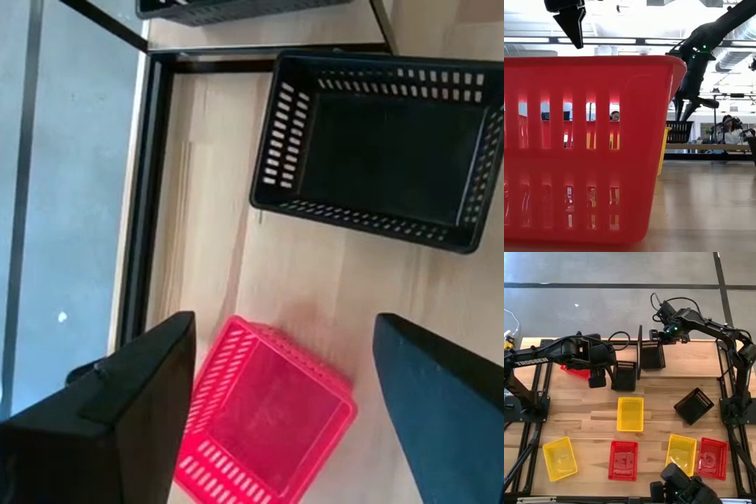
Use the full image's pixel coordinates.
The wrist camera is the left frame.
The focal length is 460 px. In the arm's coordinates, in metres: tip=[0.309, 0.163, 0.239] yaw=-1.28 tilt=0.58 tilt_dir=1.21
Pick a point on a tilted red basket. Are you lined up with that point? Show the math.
Tilted red basket: at (263, 419)
Where the gripper would land: (428, 279)
Error right in the picture ≈ -0.137 m
Error up in the picture ≈ -0.127 m
Picture right, in the arm's axes = (cos(yaw), sin(yaw)) = (cos(-1.28), sin(-1.28)) = (0.287, -0.958)
Picture up, in the arm's axes = (-sin(yaw), cos(yaw)) = (0.958, 0.287)
Move = error right × picture right + error up × picture up = -0.137 × (0.287, -0.958) + (-0.127) × (0.958, 0.287) = (-0.161, 0.095) m
Target = tip + move = (0.309, 0.163) + (-0.161, 0.095) = (0.148, 0.258) m
Distance to move = √((-0.161)² + 0.095²) = 0.187 m
Lined up (within 0.02 m)? 0.187 ≥ 0.02, so no
